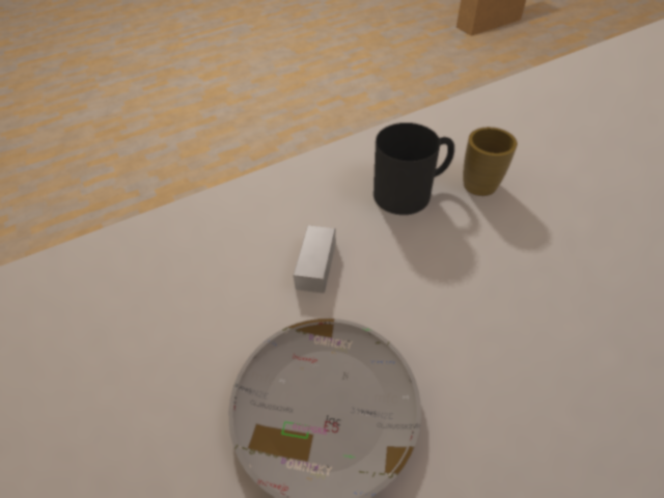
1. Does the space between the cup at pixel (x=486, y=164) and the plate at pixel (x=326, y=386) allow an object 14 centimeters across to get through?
Yes.
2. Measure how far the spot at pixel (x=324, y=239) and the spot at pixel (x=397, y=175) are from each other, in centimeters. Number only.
12
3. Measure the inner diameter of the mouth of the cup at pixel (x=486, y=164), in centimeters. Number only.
5
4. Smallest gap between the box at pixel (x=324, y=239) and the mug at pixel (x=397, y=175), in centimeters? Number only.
8
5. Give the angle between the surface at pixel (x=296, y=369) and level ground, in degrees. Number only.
0
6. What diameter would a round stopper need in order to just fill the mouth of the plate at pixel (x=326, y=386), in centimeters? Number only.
17
